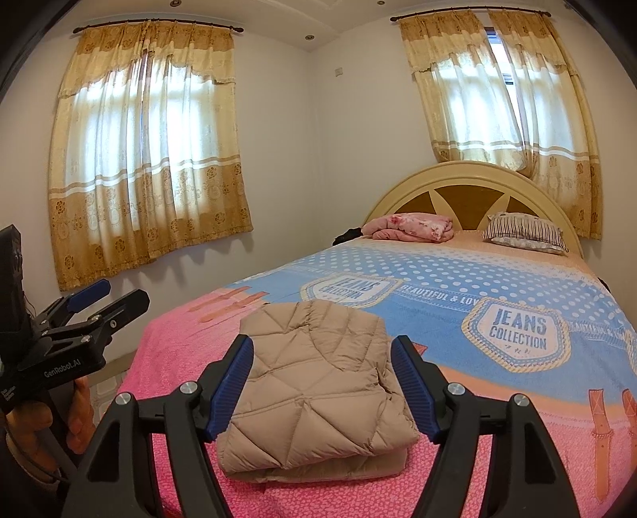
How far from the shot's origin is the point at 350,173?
2.192 m

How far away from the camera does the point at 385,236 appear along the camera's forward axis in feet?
4.907

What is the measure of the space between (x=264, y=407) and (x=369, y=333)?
0.611 feet

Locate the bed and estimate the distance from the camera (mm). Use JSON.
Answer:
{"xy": [458, 279], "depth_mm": 812}

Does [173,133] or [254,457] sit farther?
[173,133]

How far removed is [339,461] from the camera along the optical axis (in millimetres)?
232

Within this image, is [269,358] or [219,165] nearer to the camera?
[269,358]

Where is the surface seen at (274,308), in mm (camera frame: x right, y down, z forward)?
(-87, 64, 445)

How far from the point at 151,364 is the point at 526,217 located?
6.505 feet

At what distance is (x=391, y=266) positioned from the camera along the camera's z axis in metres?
1.016

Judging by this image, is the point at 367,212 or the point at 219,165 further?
the point at 367,212

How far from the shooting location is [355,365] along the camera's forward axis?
1.002 feet

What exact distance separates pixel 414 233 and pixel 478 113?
1.135m

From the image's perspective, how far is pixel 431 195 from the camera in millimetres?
1705

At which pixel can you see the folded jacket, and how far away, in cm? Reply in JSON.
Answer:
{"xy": [319, 383], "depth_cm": 27.2}

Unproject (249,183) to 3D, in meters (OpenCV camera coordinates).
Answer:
(-0.568, -0.717, 1.800)

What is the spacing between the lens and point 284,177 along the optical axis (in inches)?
80.77

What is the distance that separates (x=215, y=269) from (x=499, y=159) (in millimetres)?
2260

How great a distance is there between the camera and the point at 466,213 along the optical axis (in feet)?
5.121
